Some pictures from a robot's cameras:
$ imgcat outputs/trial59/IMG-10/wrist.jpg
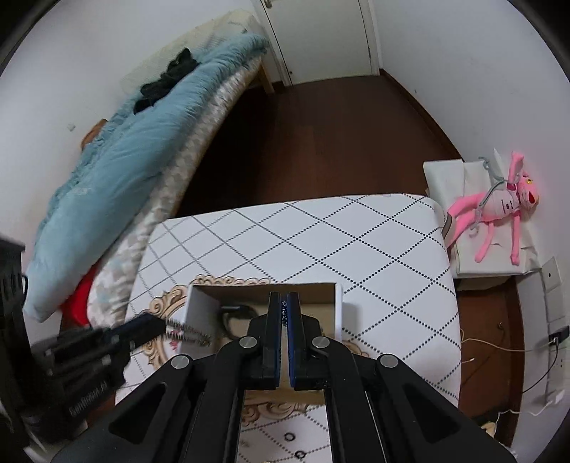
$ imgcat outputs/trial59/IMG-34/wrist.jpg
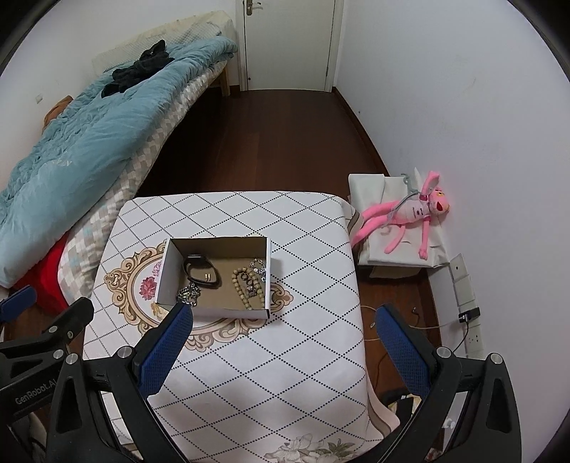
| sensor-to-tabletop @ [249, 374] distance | 30.0 centimetres. |
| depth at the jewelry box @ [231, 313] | 31.3 centimetres. |
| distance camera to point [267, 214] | 46.0 centimetres. |
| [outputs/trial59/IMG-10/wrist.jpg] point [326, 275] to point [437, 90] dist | 119.4 centimetres. |
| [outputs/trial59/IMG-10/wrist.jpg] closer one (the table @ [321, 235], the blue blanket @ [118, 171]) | The table. |
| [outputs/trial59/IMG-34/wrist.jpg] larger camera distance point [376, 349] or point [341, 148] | Point [341, 148]. |
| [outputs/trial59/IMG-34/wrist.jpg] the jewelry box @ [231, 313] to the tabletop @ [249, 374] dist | 10.6 centimetres. |
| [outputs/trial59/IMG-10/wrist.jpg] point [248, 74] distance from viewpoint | 104.7 centimetres. |
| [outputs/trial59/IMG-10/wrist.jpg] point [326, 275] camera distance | 28.4 centimetres. |
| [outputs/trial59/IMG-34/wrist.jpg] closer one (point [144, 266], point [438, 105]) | Point [144, 266]. |
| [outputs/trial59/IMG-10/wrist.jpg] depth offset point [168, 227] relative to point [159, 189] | -9.1 centimetres. |
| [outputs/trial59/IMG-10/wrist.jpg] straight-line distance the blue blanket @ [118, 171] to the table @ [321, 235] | 49.7 centimetres. |
